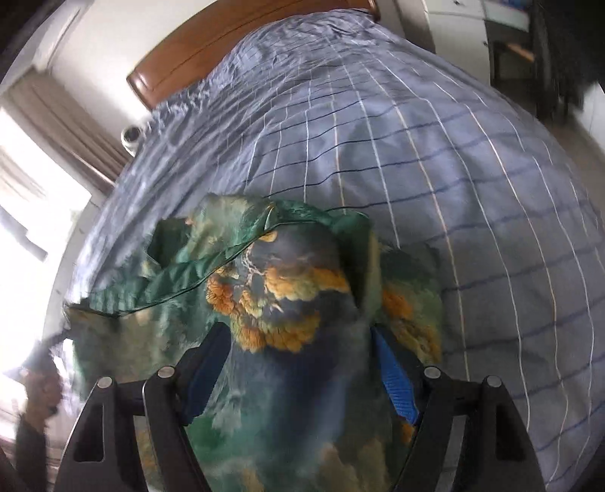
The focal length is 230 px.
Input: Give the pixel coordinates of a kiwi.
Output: Not in the image.
